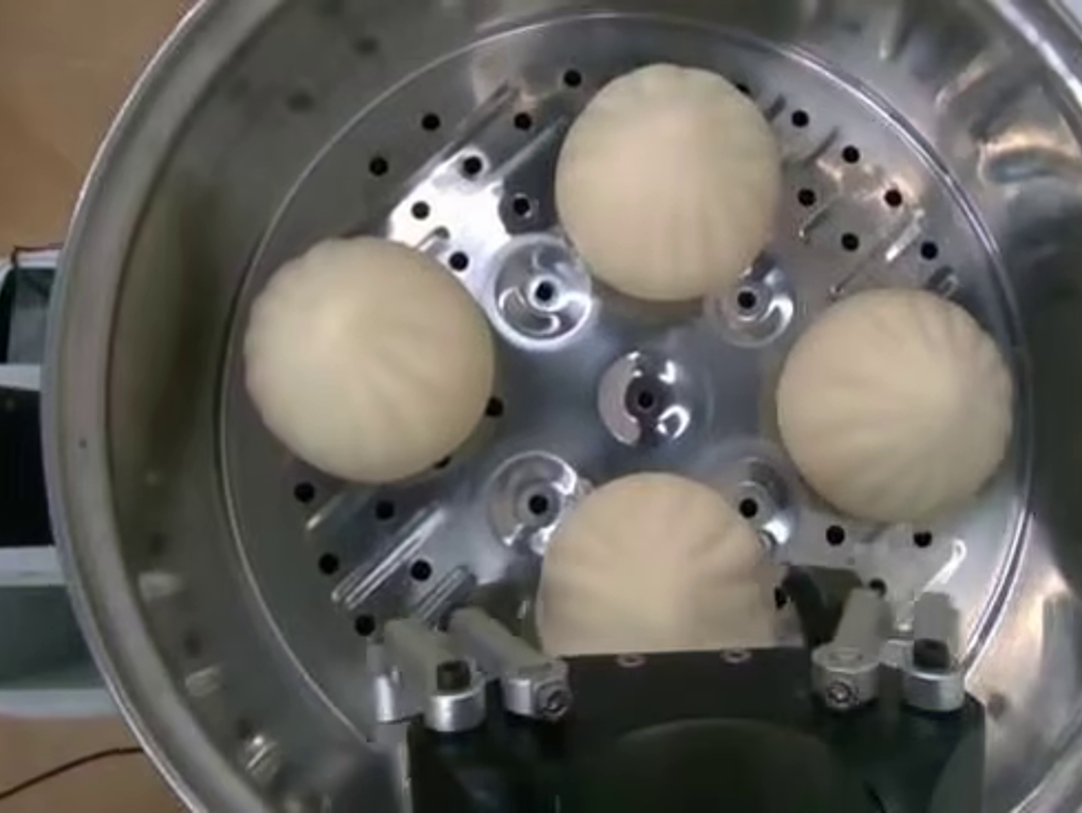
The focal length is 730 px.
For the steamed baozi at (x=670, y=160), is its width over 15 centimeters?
no
